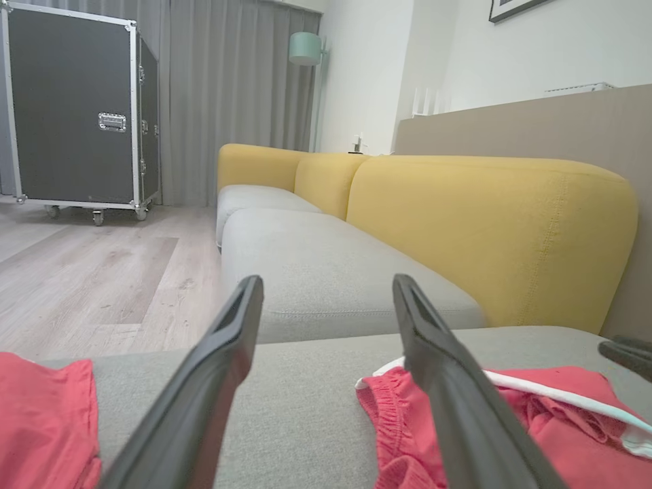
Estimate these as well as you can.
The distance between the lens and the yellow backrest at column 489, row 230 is eighty-three centimetres.
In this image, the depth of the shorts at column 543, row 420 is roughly twenty-six centimetres.
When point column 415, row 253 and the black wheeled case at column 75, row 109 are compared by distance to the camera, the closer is point column 415, row 253.
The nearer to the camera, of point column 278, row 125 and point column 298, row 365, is point column 298, row 365.
